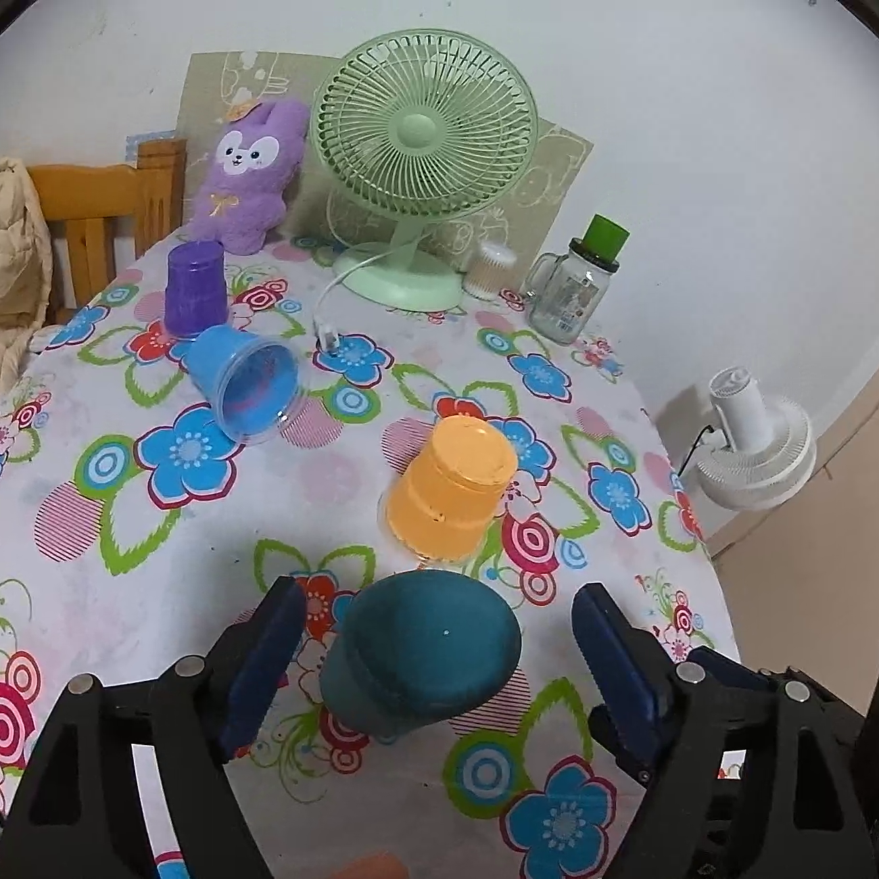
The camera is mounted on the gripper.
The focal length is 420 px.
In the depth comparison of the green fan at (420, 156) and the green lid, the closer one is the green fan.
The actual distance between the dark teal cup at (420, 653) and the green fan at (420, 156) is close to 38.5 centimeters.
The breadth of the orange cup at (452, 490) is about 5.8 centimeters.
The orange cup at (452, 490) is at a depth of 22.4 centimeters.
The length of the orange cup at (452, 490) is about 9.1 centimeters.
